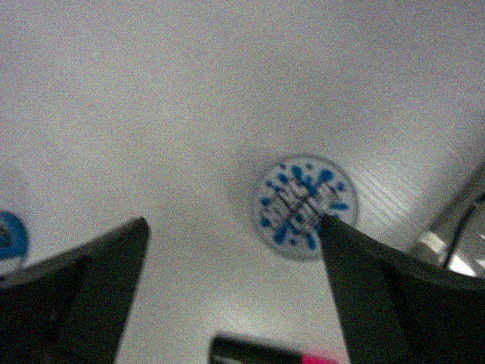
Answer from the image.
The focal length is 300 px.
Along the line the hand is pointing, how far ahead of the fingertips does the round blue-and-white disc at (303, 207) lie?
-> 2.4cm
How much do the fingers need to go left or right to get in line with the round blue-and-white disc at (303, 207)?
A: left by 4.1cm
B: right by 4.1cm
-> B
